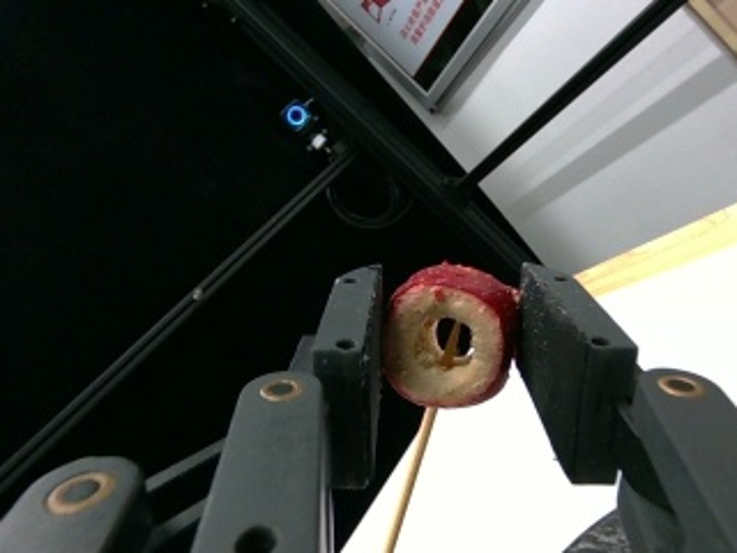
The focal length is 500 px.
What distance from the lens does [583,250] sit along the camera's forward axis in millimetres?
1625

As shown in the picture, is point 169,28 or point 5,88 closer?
point 5,88

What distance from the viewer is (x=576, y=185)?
59.33 inches

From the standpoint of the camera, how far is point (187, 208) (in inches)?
51.23

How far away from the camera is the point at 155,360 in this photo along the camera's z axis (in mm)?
1169

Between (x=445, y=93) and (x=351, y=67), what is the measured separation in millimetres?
306

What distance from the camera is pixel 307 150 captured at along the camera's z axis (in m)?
1.479

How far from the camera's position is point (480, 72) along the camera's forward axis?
4.716 feet

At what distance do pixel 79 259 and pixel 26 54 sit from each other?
507 mm

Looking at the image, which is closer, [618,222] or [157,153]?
[157,153]

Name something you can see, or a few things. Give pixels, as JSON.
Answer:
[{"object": "cored red fruit slice", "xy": [452, 351]}]

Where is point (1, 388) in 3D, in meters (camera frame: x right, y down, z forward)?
(-0.742, 0.227, 1.077)

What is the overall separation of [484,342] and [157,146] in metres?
1.386

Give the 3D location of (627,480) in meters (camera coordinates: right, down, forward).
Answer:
(0.036, 0.028, 0.066)

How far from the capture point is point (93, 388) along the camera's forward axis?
1082 millimetres

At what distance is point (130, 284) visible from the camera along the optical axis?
1205 millimetres

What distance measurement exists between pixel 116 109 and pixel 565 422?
4.741 ft

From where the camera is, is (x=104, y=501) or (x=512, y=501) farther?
(x=512, y=501)
